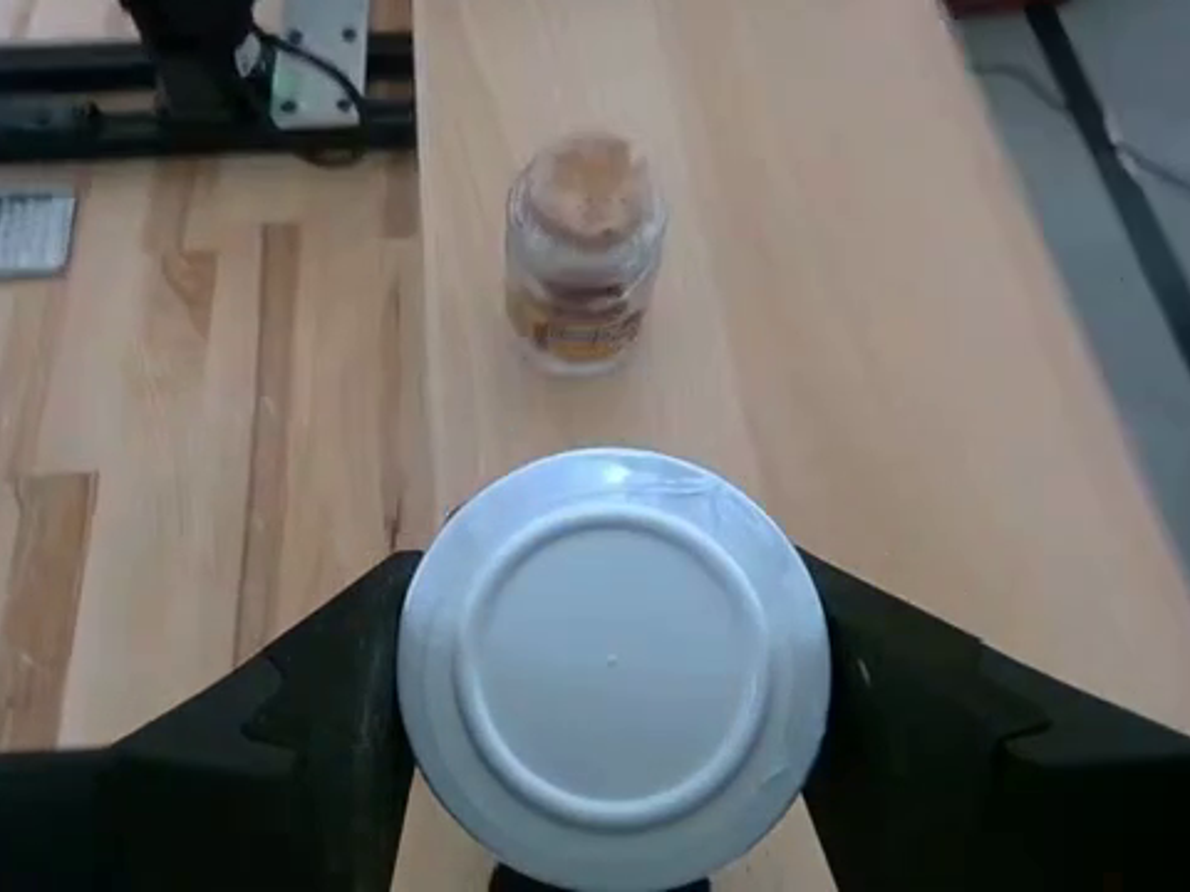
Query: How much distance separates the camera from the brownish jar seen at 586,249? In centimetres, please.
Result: about 18.7cm
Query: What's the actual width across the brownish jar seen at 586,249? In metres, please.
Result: about 0.037m
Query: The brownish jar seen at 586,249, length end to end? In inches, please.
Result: about 2.5in
